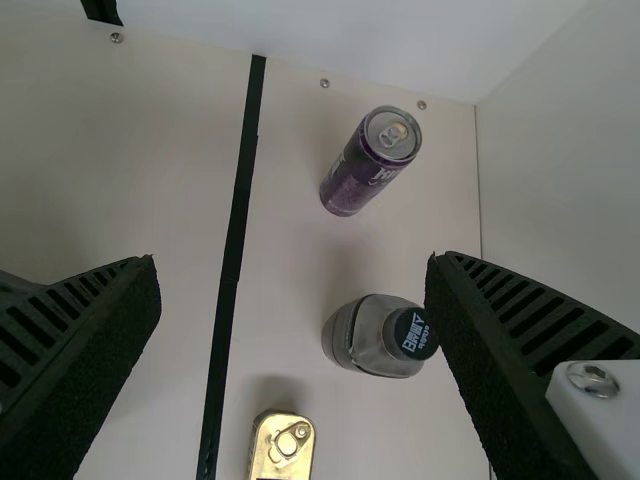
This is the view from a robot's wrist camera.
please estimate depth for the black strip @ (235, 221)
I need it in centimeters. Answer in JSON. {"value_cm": 44.0}
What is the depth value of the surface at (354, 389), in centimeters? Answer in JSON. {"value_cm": 42.6}
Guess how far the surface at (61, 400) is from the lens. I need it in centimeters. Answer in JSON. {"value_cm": 6.7}
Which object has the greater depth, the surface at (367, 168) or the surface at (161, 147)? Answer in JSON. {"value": "surface at (161, 147)"}
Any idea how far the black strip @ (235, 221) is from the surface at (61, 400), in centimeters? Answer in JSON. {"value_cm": 38.0}
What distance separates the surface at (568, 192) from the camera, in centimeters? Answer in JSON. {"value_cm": 39.3}
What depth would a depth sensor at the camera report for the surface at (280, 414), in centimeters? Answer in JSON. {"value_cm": 35.9}
